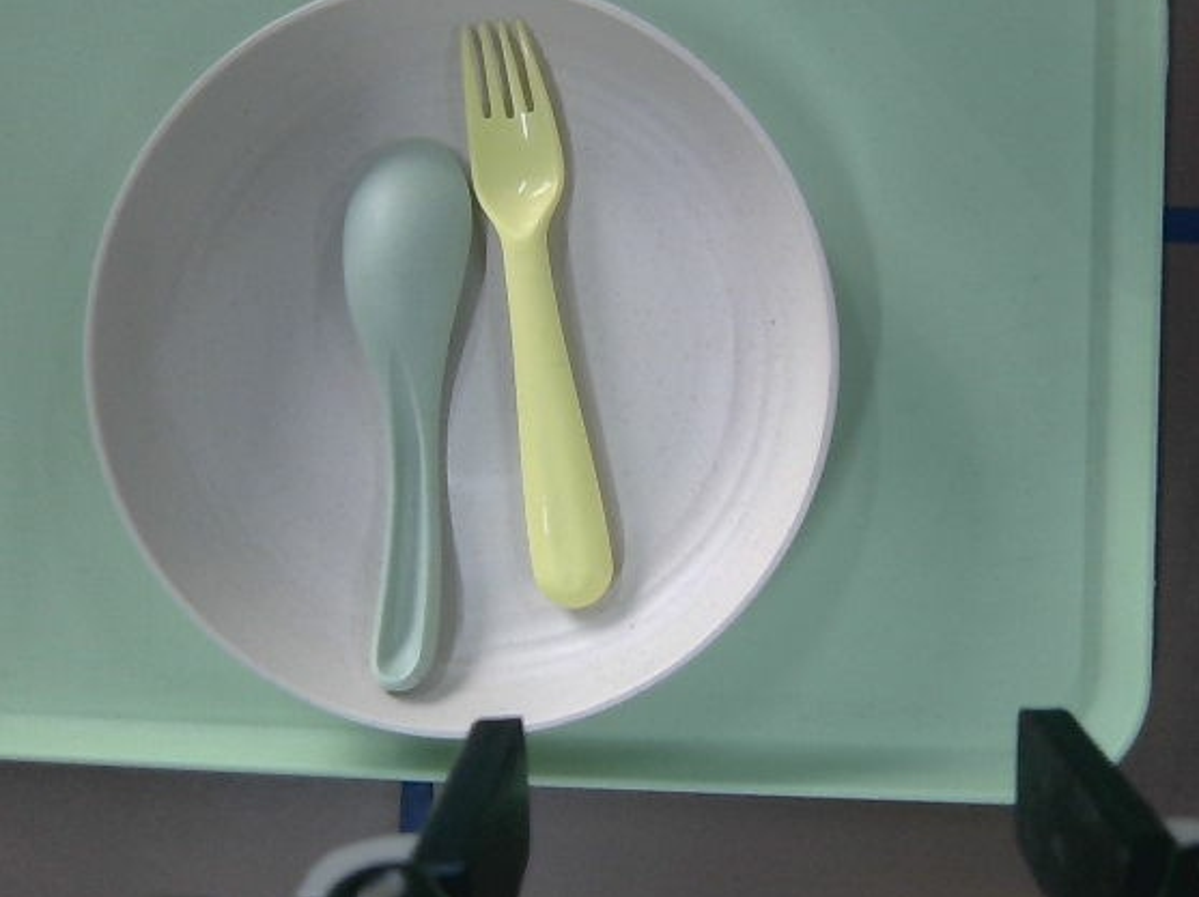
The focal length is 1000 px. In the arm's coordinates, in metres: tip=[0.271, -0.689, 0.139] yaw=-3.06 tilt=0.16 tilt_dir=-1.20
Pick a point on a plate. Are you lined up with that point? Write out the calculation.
Plate: pixel (237, 411)
Where the gripper would land: (761, 619)
Error right in the image ≈ -0.145 m
Error up in the image ≈ 0.061 m
Image right, in the arm's axes = (cos(yaw), sin(yaw)) = (cos(-3.06), sin(-3.06)) = (-0.997, -0.082)
Image up, in the arm's axes = (-sin(yaw), cos(yaw)) = (0.082, -0.997)
Move = error right * image right + error up * image up = -0.145 * (-0.997, -0.082) + 0.061 * (0.082, -0.997) = (0.150, -0.049) m
Goal = tip + move = (0.271, -0.689) + (0.150, -0.049) = (0.421, -0.738) m
Length of the move = sqrt(0.150^2 + (-0.049)^2) = 0.158 m
Lined up (within 0.02 m)? 0.158 >= 0.02, so no
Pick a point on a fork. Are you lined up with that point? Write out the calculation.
Fork: pixel (509, 110)
Where the gripper would land: (761, 619)
Error right in the image ≈ -0.065 m
Error up in the image ≈ 0.142 m
Image right, in the arm's axes = (cos(yaw), sin(yaw)) = (cos(-3.06), sin(-3.06)) = (-0.997, -0.082)
Image up, in the arm's axes = (-sin(yaw), cos(yaw)) = (0.082, -0.997)
Move = error right * image right + error up * image up = -0.065 * (-0.997, -0.082) + 0.142 * (0.082, -0.997) = (0.076, -0.136) m
Goal = tip + move = (0.271, -0.689) + (0.076, -0.136) = (0.347, -0.825) m
Length of the move = sqrt(0.076^2 + (-0.136)^2) = 0.156 m
Lined up (within 0.02 m)? 0.156 >= 0.02, so no
